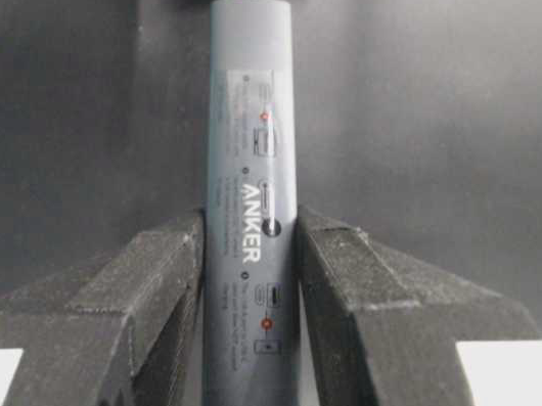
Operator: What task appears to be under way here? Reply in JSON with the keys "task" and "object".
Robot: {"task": "gripping or handling an object", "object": "long grey Anker item"}
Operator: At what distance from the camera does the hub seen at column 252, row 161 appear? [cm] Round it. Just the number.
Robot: 14
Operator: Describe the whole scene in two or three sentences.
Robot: Two dark, angular gripper fingers come in from the lower left and lower right, with a slim grey Anker item between them. The item has small printed diagrams and text along its face. Behind it is a plain dark surface.
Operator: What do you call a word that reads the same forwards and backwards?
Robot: It is called a palindrome.
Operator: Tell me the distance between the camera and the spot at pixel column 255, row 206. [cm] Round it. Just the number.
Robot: 14
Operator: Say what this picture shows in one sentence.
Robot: A long, narrow grey item with Anker printed on it sits between two dark gripper fingers above a dark surface.
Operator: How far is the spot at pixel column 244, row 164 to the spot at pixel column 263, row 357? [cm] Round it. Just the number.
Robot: 4
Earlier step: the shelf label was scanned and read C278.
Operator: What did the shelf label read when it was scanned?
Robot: It read C278.
